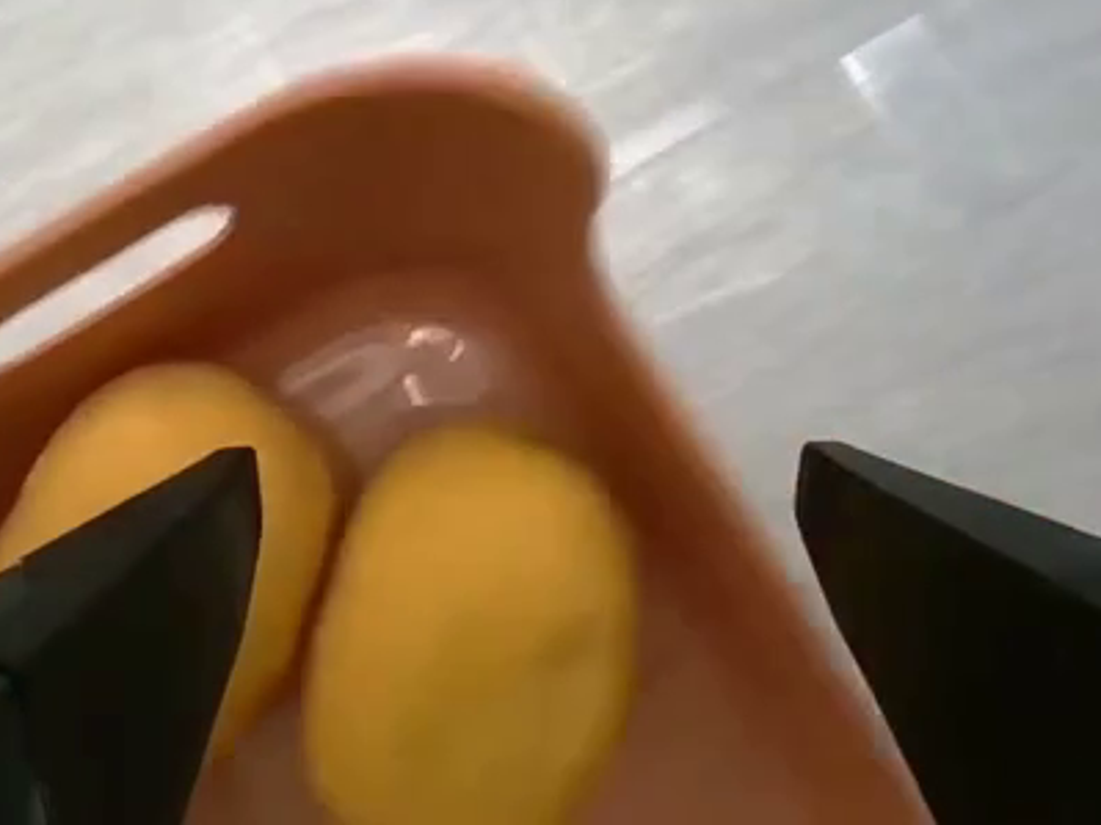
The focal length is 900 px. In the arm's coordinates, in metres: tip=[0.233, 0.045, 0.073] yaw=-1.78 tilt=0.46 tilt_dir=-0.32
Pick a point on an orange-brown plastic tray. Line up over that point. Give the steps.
Orange-brown plastic tray: pixel (407, 177)
Going straight down, the gripper lands at: (497, 481)
Gap right in the picture ≈ -0.014 m
Gap up in the picture ≈ 0.046 m
Picture right, in the arm's axes = (cos(yaw), sin(yaw)) = (cos(-1.78), sin(-1.78)) = (-0.208, -0.978)
Picture up, in the arm's axes = (-sin(yaw), cos(yaw)) = (0.978, -0.208)
Move = gap right · picture right + gap up · picture up = -0.014 · (-0.208, -0.978) + 0.046 · (0.978, -0.208) = (0.048, 0.004) m
Target = tip + move = (0.233, 0.045) + (0.048, 0.004) = (0.281, 0.049) m
Length of the move = √(0.048² + 0.004²) = 0.048 m
Lined up to begin with (within 0.02 m)? 0.048 ≥ 0.02, so no
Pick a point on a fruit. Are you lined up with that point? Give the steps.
Fruit: pixel (473, 644)
Going straight down, the gripper lands at: (497, 481)
Gap right in the picture ≈ -0.004 m
Gap up in the picture ≈ -0.024 m
Picture right, in the arm's axes = (cos(yaw), sin(yaw)) = (cos(-1.78), sin(-1.78)) = (-0.208, -0.978)
Picture up, in the arm's axes = (-sin(yaw), cos(yaw)) = (0.978, -0.208)
Move = gap right · picture right + gap up · picture up = -0.004 · (-0.208, -0.978) + (-0.024) · (0.978, -0.208) = (-0.023, 0.009) m
Target = tip + move = (0.233, 0.045) + (-0.023, 0.009) = (0.210, 0.054) m
Length of the move = √((-0.023)² + 0.009²) = 0.025 m
Lined up (within 0.02 m)? 0.025 ≥ 0.02, so no
